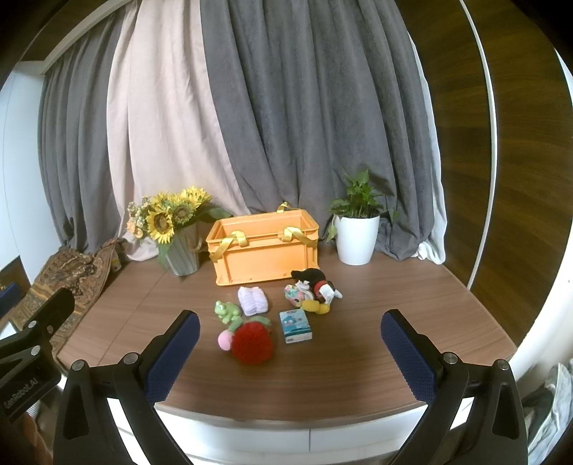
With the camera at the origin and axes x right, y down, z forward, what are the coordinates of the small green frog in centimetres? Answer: (-13.8, 14.3, 45.1)
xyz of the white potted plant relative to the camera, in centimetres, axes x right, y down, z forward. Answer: (18.8, -4.5, 58.3)
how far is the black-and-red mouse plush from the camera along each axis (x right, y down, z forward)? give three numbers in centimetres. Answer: (6.4, 8.9, 47.2)
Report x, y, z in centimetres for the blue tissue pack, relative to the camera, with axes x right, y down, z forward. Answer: (1.2, 15.4, 40.6)
